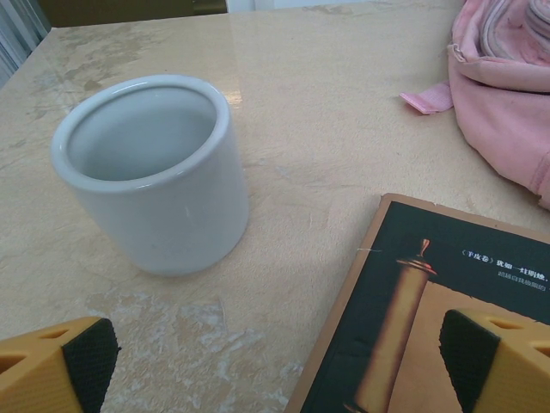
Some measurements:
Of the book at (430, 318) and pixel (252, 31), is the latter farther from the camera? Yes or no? Yes
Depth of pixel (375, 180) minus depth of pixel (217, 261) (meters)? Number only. 0.027
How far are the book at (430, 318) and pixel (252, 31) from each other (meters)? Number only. 0.302
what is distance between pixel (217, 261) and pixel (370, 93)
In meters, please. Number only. 0.173
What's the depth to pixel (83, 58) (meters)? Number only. 0.317
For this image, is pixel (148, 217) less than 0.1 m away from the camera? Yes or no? No
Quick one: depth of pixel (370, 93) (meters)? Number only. 0.256
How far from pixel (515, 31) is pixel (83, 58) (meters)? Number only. 0.378
